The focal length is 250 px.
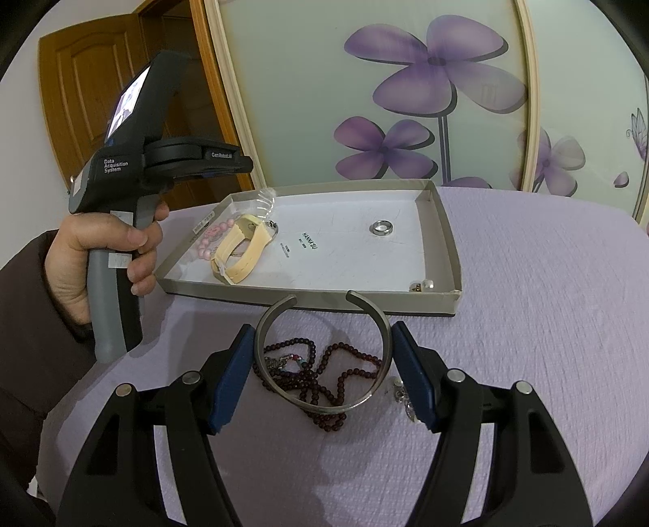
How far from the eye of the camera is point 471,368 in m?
0.131

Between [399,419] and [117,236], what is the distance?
0.201 m

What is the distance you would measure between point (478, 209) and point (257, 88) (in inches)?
24.55

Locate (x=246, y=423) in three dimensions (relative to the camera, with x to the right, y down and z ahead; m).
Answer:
(-0.050, 0.103, 0.131)

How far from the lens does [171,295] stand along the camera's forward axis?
0.795 feet

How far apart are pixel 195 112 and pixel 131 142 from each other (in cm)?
213.4

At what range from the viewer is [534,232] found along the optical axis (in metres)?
0.211

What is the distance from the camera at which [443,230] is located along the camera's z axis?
21.9 centimetres

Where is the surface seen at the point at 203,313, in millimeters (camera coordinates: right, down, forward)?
(-113, 47, 214)

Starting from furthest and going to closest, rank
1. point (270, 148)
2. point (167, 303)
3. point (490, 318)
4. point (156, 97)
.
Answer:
point (270, 148) > point (167, 303) > point (490, 318) > point (156, 97)

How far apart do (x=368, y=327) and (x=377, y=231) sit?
0.115 m

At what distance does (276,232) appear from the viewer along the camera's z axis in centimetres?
29.1

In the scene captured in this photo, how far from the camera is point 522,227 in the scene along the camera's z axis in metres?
0.222

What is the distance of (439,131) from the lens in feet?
1.752

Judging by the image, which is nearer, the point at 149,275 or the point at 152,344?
the point at 149,275

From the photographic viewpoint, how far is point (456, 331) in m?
0.154

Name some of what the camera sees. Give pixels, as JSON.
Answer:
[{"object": "lilac cloth", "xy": [548, 324]}, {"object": "open silver bangle", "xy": [325, 401]}, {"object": "dark red bead necklace", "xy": [325, 369]}]

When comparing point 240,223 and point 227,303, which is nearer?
point 227,303
